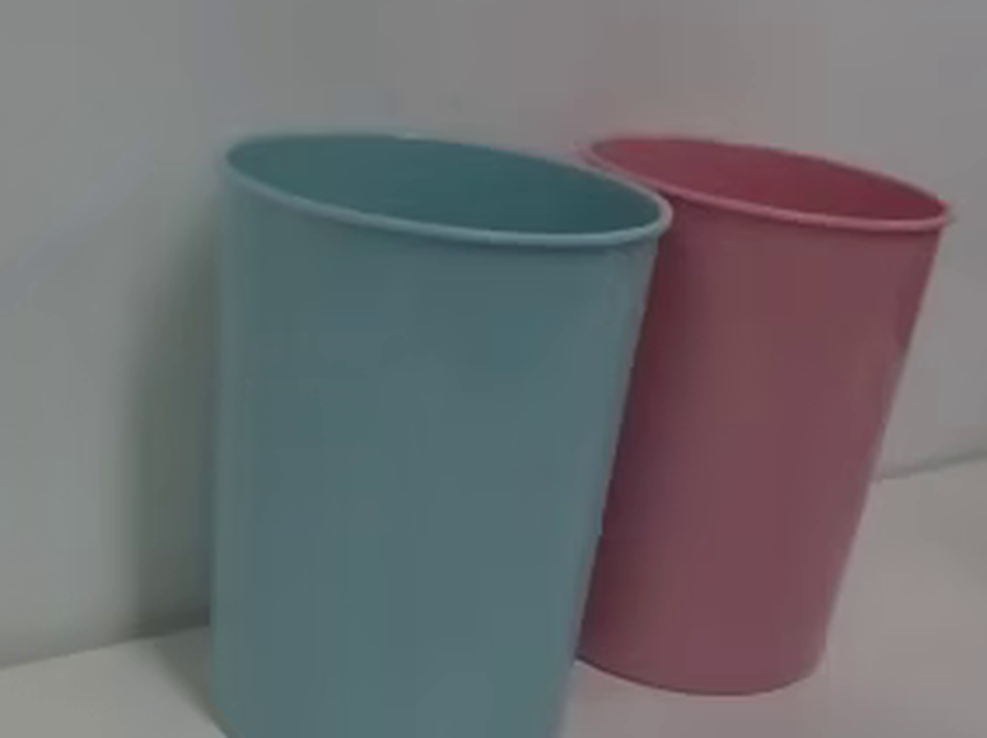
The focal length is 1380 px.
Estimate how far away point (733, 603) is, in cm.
60.0
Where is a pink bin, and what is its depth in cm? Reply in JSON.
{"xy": [761, 435], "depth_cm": 56.6}
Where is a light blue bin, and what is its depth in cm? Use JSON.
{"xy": [407, 470], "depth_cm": 46.1}
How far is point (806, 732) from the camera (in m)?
0.60
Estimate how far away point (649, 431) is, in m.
0.58
